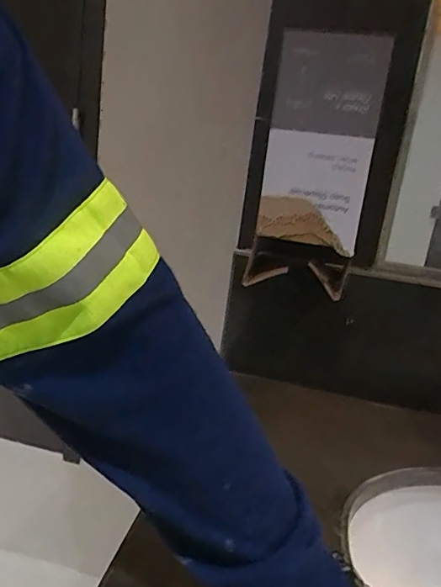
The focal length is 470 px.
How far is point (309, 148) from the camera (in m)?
0.527
